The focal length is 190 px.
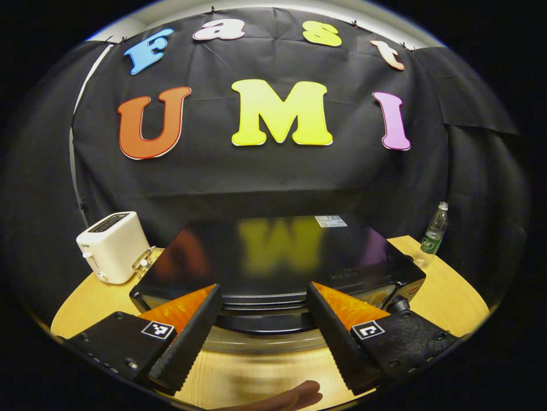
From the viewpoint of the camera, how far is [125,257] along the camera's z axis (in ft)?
1.118

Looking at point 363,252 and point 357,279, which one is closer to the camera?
point 357,279

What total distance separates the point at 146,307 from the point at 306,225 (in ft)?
0.837

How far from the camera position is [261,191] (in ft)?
1.995

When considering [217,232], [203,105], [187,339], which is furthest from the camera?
[203,105]

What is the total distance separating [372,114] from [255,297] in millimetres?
774

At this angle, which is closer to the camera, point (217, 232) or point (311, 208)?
point (217, 232)

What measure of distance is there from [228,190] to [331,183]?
36.3cm

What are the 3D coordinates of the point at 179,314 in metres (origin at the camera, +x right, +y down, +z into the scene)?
(-0.057, 0.076, 0.082)

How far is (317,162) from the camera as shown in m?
0.597

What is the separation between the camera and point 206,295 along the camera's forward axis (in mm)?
115

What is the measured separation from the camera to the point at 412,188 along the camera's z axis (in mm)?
647

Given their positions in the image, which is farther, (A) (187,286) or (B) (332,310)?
(A) (187,286)

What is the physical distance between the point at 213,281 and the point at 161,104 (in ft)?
2.293

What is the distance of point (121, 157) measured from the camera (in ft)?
1.649

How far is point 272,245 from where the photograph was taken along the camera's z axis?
0.227 m

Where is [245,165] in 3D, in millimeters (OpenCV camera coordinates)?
(-90, -150, 580)

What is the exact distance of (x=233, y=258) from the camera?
19.7 centimetres

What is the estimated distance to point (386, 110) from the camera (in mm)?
542

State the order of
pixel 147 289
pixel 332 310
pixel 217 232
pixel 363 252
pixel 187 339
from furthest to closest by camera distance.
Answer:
pixel 217 232 → pixel 363 252 → pixel 147 289 → pixel 332 310 → pixel 187 339

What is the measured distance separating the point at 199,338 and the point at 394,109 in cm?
91.3

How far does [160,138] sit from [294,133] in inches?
18.56

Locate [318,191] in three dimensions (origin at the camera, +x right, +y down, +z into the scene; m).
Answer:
(0.157, -0.056, 0.625)
